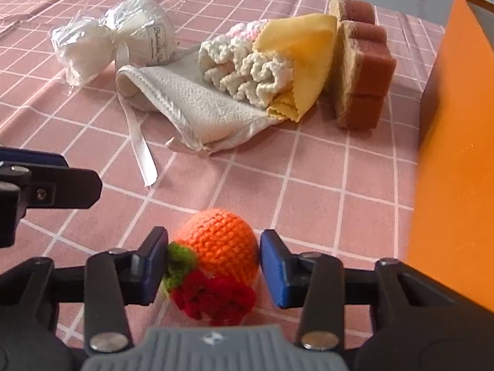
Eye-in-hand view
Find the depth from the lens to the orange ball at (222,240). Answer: About 137 millimeters.
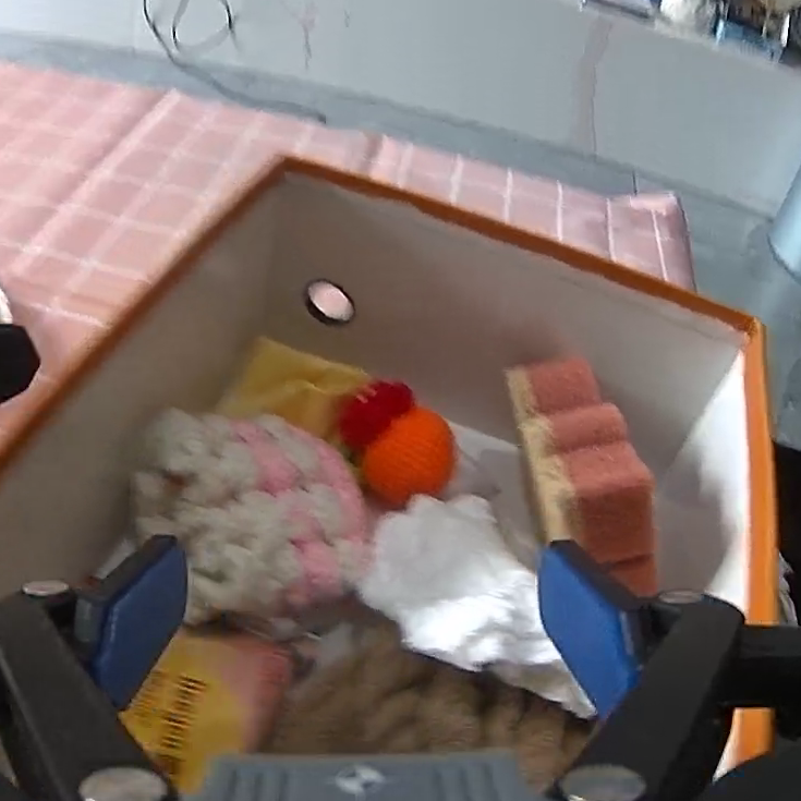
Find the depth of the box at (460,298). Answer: About 347 millimeters.
